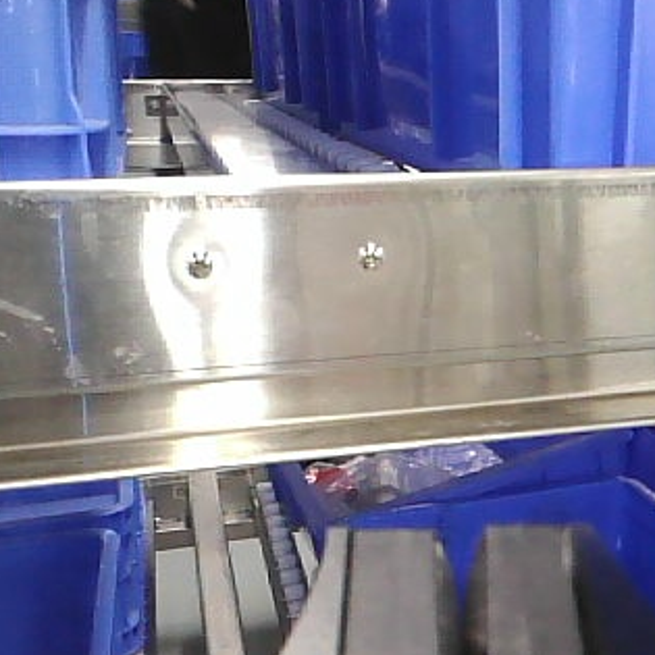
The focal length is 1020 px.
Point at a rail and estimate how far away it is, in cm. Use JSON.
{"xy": [616, 290], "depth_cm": 38.1}
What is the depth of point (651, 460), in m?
0.988
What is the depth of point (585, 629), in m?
0.094
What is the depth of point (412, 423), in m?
0.373
